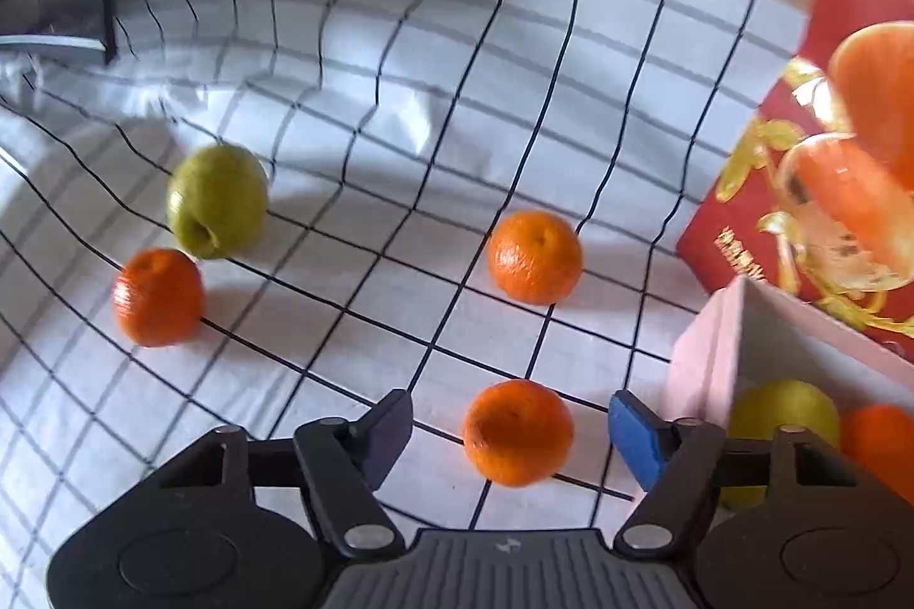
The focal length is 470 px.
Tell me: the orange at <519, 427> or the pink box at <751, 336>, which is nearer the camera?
orange
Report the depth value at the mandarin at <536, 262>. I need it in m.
0.218
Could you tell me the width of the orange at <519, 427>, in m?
0.042
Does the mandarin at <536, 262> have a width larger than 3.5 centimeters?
Yes
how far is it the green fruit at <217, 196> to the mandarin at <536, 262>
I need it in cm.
15.7
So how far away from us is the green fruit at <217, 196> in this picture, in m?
0.190
